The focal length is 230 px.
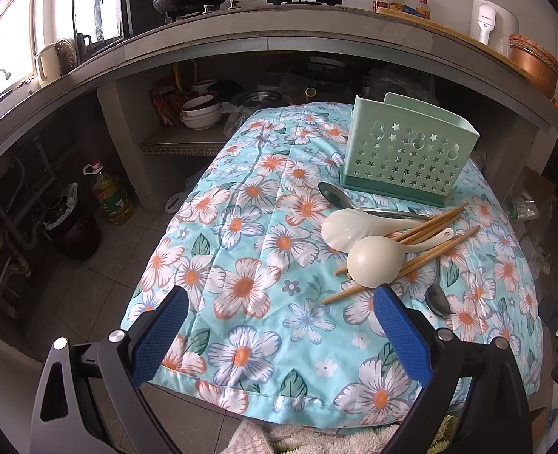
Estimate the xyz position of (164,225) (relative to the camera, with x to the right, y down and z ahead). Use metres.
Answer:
(-0.519, -0.006, 0.958)

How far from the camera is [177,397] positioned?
516 mm

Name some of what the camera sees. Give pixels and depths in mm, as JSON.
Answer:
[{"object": "large steel spoon", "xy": [335, 195], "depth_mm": 295}, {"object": "oil bottle", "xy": [112, 197], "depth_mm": 873}, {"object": "small steel spoon", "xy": [437, 305], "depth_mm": 196}, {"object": "flower-patterned cloth", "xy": [265, 271], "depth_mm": 234}, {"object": "mint-green perforated utensil holder", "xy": [407, 159], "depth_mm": 268}]

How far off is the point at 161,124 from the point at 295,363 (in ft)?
3.35

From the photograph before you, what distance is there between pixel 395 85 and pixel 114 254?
1236mm

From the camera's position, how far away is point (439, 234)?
26.3cm

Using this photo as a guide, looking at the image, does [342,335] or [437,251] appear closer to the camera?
[342,335]

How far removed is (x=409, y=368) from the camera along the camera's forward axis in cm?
6.6

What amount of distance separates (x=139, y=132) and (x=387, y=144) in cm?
89.0

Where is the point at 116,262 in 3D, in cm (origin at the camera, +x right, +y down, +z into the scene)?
(-70.7, 15.7, 82.1)

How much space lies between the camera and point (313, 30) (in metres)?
0.35

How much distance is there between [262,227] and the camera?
0.28 metres

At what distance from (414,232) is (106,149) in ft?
3.85

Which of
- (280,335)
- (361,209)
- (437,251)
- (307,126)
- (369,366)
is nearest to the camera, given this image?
(369,366)

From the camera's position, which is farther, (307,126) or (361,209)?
(307,126)

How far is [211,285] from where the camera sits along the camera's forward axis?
0.746 ft

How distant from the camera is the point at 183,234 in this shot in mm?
274

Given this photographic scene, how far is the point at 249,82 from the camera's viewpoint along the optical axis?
0.96 meters
